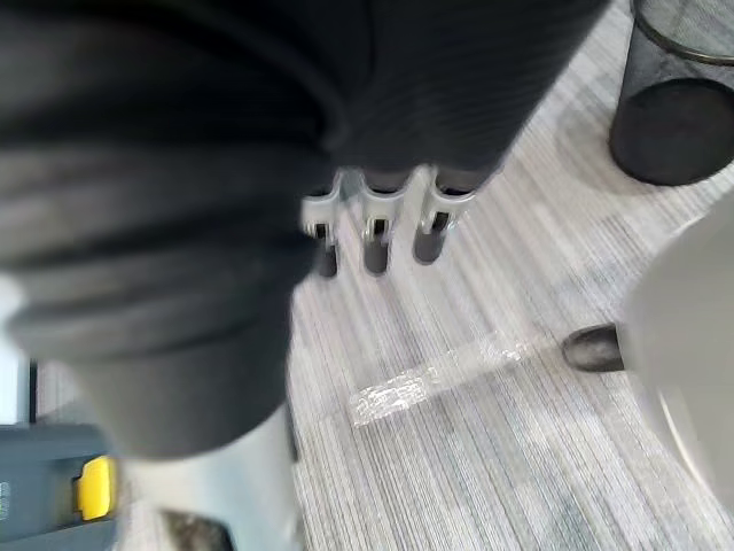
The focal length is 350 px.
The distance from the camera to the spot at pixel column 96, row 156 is 41 millimeters.
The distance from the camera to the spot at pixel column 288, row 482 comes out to 76 millimeters.
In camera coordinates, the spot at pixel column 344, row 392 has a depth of 648 millimeters.
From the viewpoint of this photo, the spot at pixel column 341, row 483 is 610 millimeters away.
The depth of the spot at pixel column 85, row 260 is 46 millimeters.
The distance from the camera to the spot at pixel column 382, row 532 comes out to 564 millimeters.
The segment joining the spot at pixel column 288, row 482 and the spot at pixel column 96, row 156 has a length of 70 millimeters.
